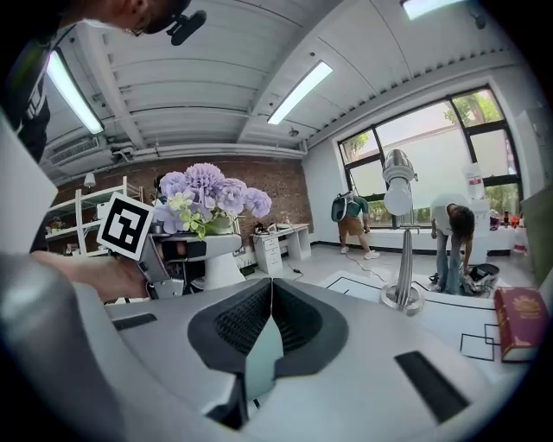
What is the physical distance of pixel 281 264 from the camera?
2410 mm

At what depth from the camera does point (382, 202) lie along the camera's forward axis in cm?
229.8

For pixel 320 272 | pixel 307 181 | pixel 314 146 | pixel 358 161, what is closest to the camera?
pixel 320 272

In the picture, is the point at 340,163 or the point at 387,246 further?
the point at 340,163

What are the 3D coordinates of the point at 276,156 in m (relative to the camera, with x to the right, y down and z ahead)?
(0.012, -1.548, 3.164)

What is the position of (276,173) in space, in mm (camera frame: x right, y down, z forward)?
(12, -1111, 3191)

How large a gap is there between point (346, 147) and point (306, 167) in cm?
121.1

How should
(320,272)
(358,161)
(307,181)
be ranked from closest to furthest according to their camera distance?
(320,272)
(358,161)
(307,181)

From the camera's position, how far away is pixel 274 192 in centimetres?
313.3

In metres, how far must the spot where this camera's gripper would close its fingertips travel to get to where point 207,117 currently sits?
2.67

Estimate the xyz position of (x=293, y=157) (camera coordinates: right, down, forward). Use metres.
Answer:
(0.485, -1.634, 3.376)

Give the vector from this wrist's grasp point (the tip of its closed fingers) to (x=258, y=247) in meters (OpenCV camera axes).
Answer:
(-0.313, 0.521, 2.327)

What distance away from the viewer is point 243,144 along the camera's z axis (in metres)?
2.35

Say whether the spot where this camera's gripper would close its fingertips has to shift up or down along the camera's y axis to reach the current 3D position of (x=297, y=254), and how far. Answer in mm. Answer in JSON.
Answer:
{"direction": "down", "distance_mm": 749}

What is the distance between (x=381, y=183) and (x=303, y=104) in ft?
7.12

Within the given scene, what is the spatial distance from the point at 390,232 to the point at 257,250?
2611 millimetres

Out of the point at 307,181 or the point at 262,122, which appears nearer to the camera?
the point at 262,122

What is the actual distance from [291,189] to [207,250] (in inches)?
132.37

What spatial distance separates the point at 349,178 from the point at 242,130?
257.3cm

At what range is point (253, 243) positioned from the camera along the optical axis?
2.67m

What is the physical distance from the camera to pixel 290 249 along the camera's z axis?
9.534 ft

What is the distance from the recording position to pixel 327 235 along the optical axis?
3.28 m

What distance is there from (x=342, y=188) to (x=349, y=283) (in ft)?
9.04

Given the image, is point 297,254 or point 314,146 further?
point 314,146

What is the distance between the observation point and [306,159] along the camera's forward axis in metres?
3.49

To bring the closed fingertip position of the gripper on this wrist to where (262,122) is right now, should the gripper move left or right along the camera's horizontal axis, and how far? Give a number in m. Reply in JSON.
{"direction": "left", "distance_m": 0.254}

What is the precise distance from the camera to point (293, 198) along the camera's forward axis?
3388 mm
